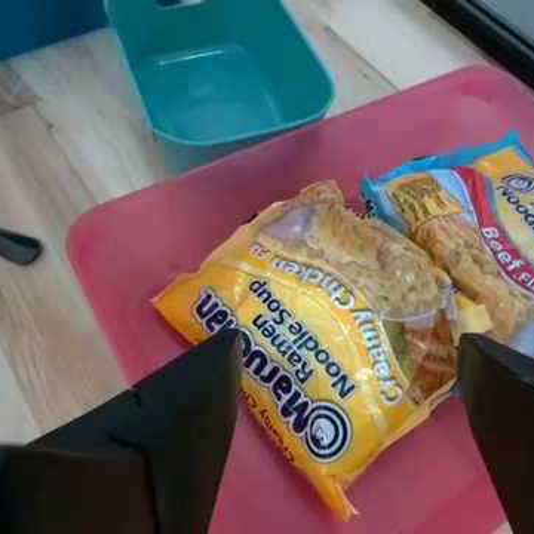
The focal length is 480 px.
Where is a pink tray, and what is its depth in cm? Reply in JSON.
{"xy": [144, 238], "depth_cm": 23.2}
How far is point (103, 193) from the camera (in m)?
0.291
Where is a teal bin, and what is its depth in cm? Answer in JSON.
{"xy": [229, 74], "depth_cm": 34.8}
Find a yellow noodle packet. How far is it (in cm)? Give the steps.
Location: (331, 291)
Edge pixels: (244, 224), (418, 423)
Size in pixels = sqrt((418 - 244)^2 + (423 - 224)^2) = 264 px
Actual size: about 12.9 cm
Depth = focal length * actual size / size in pixels = 480 * 12.9 / 264 = 23.5 cm
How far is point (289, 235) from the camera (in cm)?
24.2
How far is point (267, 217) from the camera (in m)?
0.255
